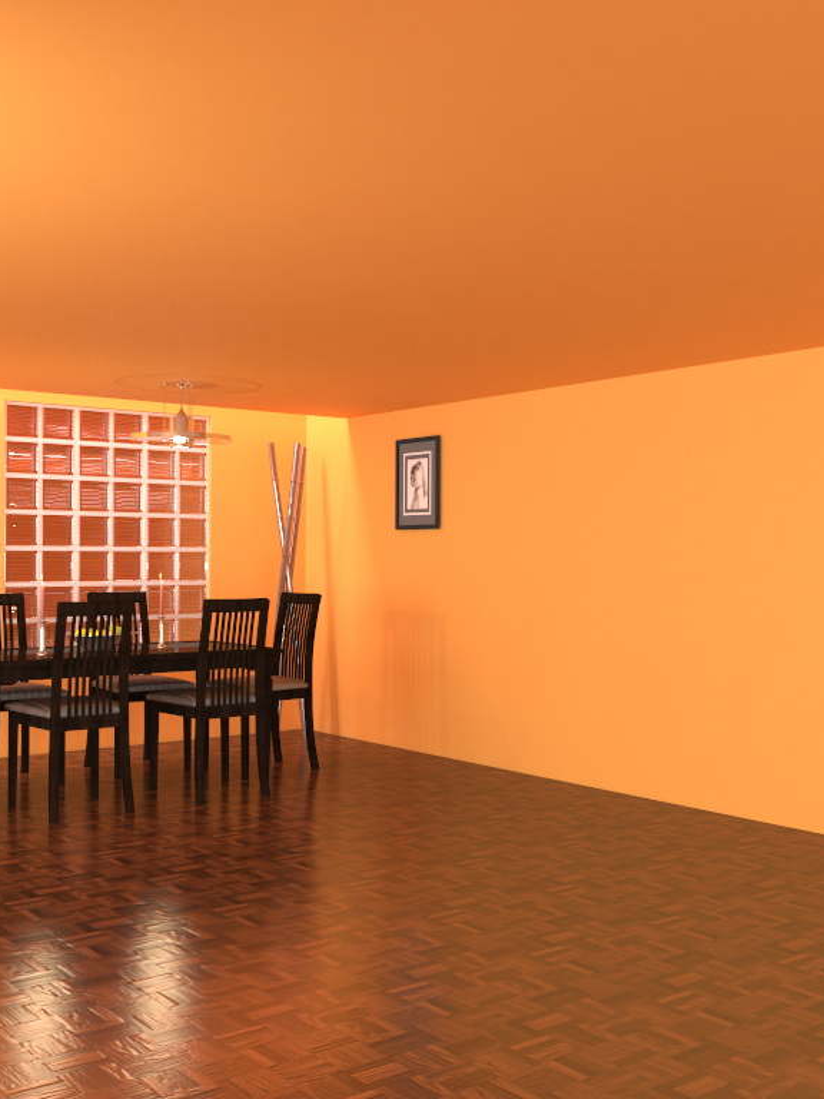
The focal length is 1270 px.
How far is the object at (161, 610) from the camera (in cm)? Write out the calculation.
Edges: (161, 578), (163, 644)
Physical size: about 28.6 cm
Apparent size = sqrt((163 - 161)^2 + (644 - 578)^2) = 66 px
Distance from the camera = focal length * physical size / apparent size = 1270 * 28.6 / 66 = 550.3 cm
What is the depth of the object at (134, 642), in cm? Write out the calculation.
Edges: (75, 642), (145, 642)
Physical size: about 29.0 cm
Apparent size = 145 - 75 = 70 px
Distance from the camera = focal length * physical size / apparent size = 1270 * 29.0 / 70 = 526.1 cm
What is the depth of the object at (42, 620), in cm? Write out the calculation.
Edges: (43, 587), (42, 655)
Physical size: about 27.1 cm
Apparent size = sqrt((43 - 42)^2 + (655 - 587)^2) = 68 px
Distance from the camera = focal length * physical size / apparent size = 1270 * 27.1 / 68 = 506.1 cm
